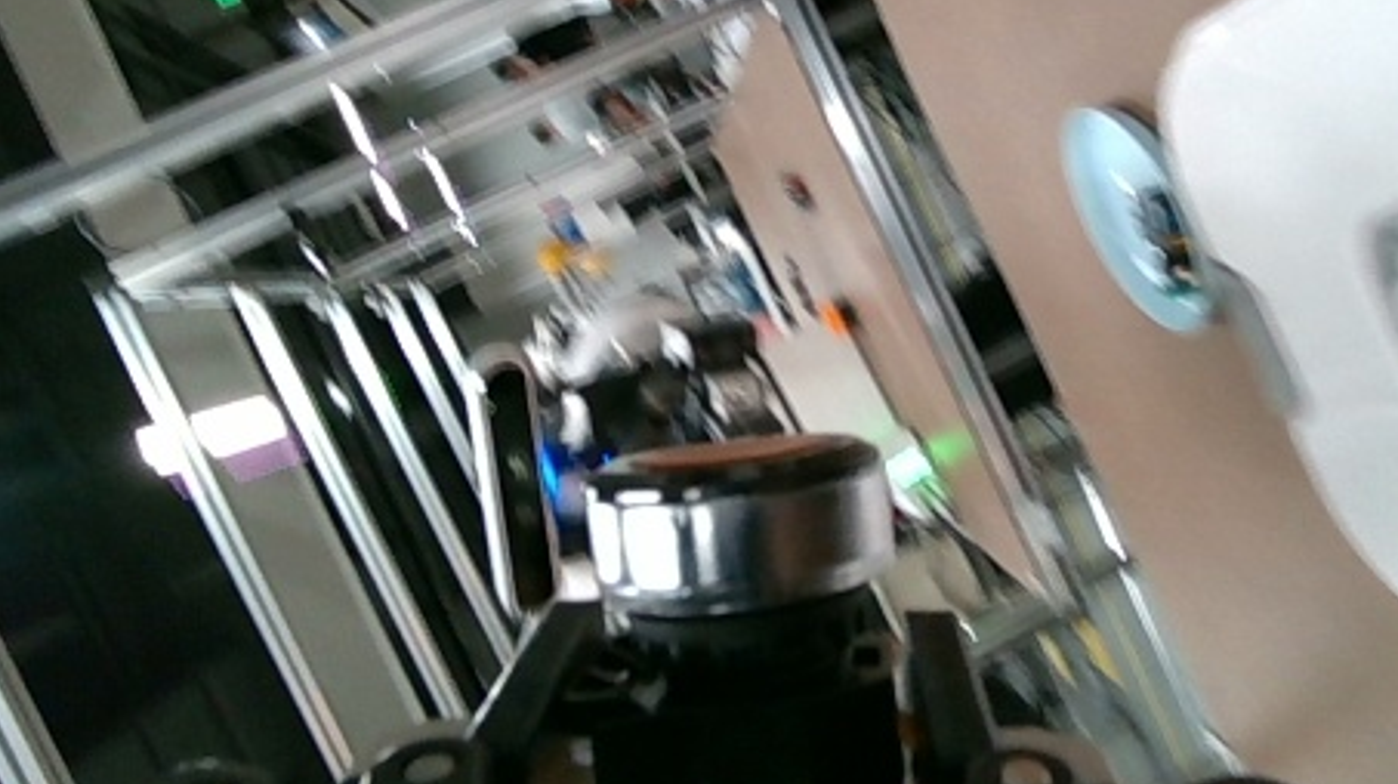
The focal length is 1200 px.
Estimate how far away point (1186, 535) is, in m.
1.203
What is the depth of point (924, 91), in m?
1.376
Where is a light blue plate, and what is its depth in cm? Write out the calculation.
Location: (1118, 171)
Endpoints: (1095, 110), (1171, 328)
Apparent span = √((1171 − 1095)² + (328 − 110)²) = 231 px
Actual span ≈ 18.0 cm
Depth = focal length × actual span ÷ apparent span = 1200 × 18.0 ÷ 231 = 93.5 cm
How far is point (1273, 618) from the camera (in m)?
1.070
